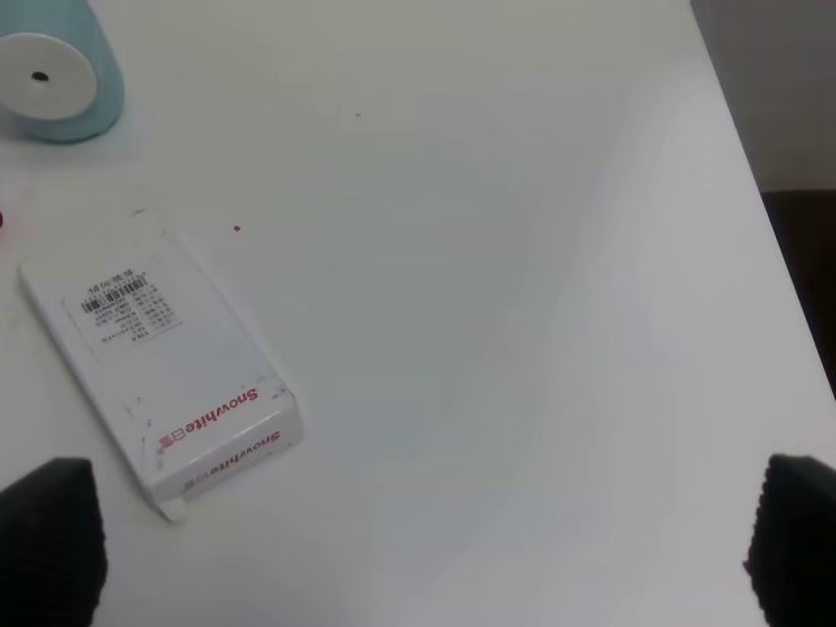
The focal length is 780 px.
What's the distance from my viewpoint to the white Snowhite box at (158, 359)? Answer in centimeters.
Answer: 34.5
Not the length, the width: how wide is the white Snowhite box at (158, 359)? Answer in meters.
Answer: 0.070
